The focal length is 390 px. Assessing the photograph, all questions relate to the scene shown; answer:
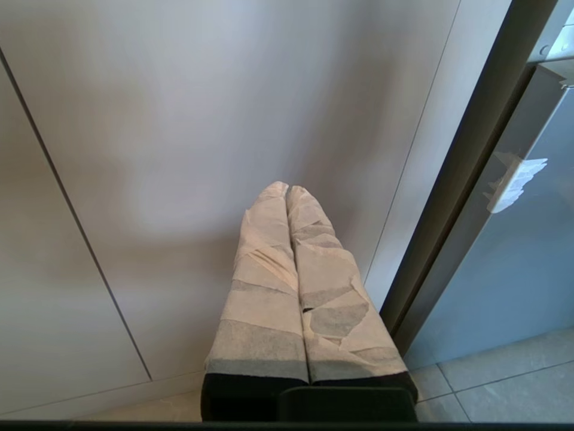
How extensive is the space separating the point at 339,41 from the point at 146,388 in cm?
81.3

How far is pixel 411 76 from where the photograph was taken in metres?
0.488

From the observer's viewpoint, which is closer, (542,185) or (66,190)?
(66,190)

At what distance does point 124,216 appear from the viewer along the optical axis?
494 mm

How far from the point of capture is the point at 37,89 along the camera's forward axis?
353 millimetres

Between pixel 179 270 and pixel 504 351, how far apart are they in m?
0.916

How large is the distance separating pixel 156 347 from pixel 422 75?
64.8cm

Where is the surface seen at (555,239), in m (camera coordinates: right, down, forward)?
(0.453, 0.041, 0.714)

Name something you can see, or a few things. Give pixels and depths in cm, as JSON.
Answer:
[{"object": "pale cabinet door", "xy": [197, 120], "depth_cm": 43.4}]

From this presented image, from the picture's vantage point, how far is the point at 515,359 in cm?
106.5

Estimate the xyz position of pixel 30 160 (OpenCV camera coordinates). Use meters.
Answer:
(-0.278, -0.059, 0.398)

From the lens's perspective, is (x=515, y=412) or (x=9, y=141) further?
(x=515, y=412)

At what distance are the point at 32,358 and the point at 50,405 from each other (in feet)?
0.695

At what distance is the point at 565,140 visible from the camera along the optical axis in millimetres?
527

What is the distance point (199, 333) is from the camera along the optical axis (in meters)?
0.754

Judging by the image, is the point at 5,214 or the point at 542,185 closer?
the point at 5,214

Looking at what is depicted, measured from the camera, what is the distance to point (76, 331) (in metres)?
0.628

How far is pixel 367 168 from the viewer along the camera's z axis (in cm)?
57.5
